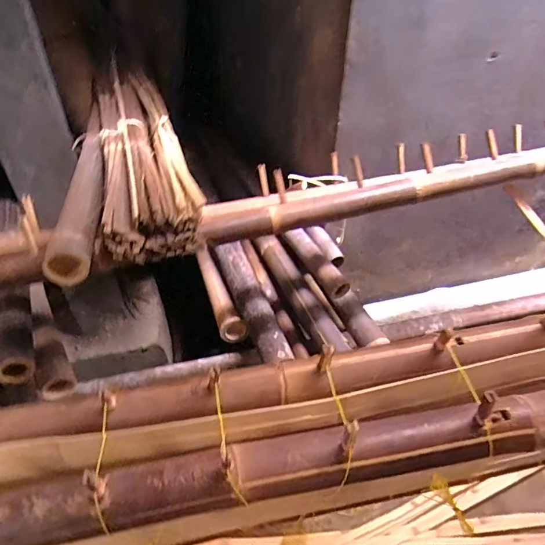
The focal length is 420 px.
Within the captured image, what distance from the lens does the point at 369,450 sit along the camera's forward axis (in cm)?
52.6

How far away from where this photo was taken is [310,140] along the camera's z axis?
1410 millimetres

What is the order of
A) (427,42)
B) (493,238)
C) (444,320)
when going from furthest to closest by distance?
(493,238), (444,320), (427,42)

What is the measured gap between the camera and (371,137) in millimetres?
1214

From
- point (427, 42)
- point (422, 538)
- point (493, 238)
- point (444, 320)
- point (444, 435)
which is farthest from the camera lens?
point (493, 238)

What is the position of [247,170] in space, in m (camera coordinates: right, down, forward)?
(-0.094, -0.390, 1.602)

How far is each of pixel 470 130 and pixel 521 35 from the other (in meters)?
0.314

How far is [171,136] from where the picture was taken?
3.444 ft

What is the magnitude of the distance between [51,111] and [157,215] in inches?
29.74

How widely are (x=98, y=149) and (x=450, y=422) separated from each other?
0.929 m

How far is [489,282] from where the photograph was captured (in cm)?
177.5

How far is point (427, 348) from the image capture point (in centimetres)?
63.6

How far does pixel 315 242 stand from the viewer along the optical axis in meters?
1.319

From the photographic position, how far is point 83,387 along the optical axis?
3.911 feet

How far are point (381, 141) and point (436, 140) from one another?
0.809 ft

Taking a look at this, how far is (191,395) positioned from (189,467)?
10.2 cm

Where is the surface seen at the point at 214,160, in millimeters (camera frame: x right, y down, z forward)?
(-222, -427, 1598)

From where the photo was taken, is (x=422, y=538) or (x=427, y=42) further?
(x=422, y=538)

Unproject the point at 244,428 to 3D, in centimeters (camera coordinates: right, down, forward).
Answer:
(-3.7, 20.5, 55.3)

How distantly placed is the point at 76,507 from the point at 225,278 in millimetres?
875

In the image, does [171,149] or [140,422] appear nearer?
[140,422]

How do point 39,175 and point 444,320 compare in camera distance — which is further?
point 444,320

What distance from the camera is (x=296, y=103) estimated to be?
129.2cm
